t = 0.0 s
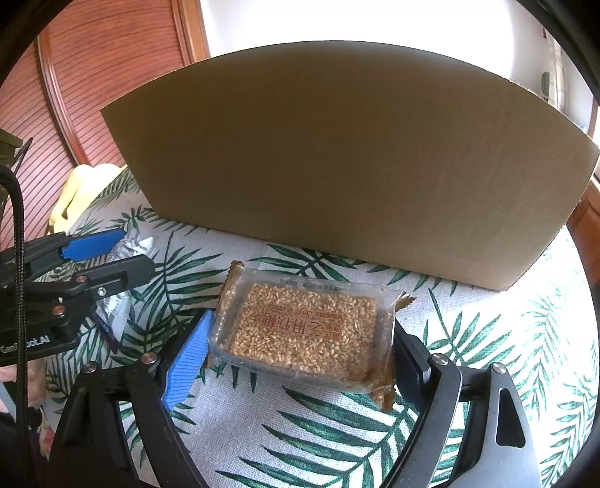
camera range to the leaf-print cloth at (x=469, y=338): 0.10 meters.
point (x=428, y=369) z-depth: 0.06 meters.
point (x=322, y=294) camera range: 0.11 meters.
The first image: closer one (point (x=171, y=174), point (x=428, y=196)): Point (x=428, y=196).
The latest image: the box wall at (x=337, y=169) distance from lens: 0.09 meters.
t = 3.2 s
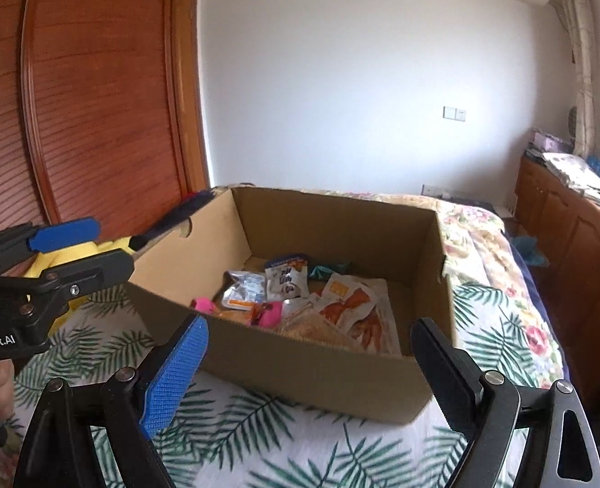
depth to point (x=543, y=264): 1.13 meters.
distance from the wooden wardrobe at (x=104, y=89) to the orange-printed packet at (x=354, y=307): 1.04 meters.
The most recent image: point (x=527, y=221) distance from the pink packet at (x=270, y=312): 1.93 meters.
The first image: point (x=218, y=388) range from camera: 0.10 meters.
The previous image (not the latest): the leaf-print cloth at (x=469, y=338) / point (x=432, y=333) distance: 0.03 meters.
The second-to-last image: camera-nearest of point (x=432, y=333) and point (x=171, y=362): Point (x=171, y=362).
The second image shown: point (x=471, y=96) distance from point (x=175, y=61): 1.79 meters.
